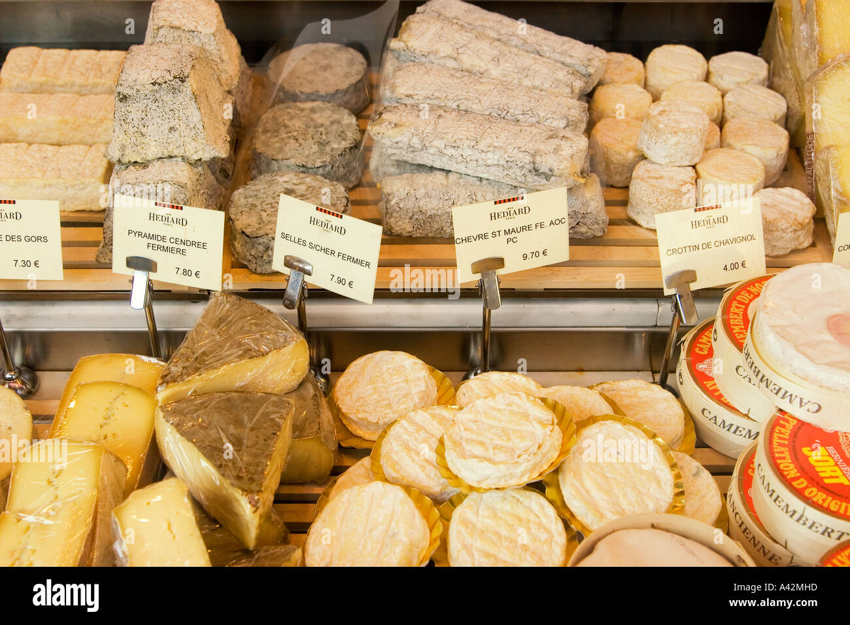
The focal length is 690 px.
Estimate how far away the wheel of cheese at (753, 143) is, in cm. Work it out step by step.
Edges: (725, 123), (781, 173)
Physical span ≈ 5.9 cm
Apparent span = sqrt((781 - 725)^2 + (173 - 123)^2) = 75 px
Distance = focal length * physical span / apparent span = 690 * 5.9 / 75 = 54.3 cm
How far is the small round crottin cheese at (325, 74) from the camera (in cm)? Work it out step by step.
Edges: (267, 71), (371, 85)
Physical span ≈ 9.4 cm
Apparent span = sqrt((371 - 267)^2 + (85 - 71)^2) = 105 px
Distance = focal length * physical span / apparent span = 690 * 9.4 / 105 = 61.8 cm
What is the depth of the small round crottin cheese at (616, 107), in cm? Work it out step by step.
Edges: (589, 106), (652, 99)
Physical span ≈ 5.5 cm
Apparent span = sqrt((652 - 589)^2 + (106 - 99)^2) = 63 px
Distance = focal length * physical span / apparent span = 690 * 5.5 / 63 = 60.2 cm
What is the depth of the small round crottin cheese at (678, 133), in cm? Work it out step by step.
Edges: (639, 133), (707, 133)
Physical span ≈ 5.1 cm
Apparent span = 707 - 639 = 68 px
Distance = focal length * physical span / apparent span = 690 * 5.1 / 68 = 51.7 cm
